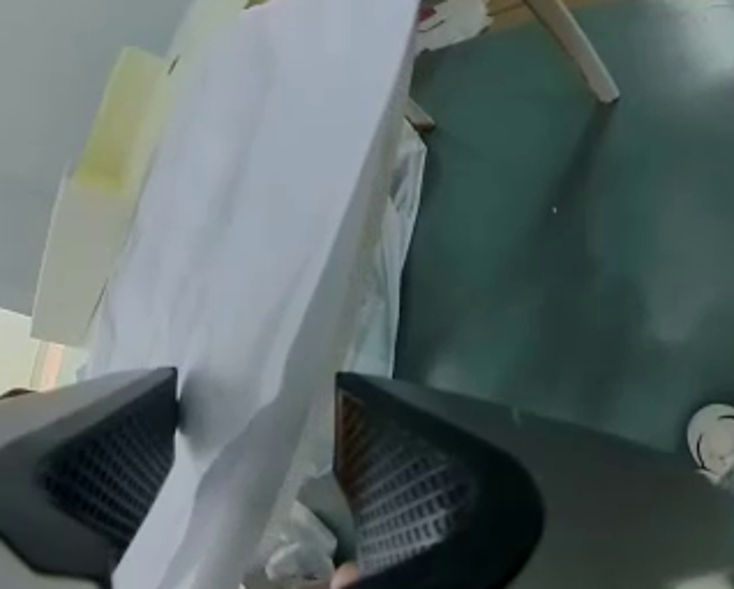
What's the range from the camera to point <1, 153>?
About 585 millimetres
What's the range from the camera to point <575, 257>?
About 719 millimetres
What's the range from the camera to point <393, 326>?
About 981 millimetres
What's the range from the camera to point <26, 292>?
About 742 millimetres
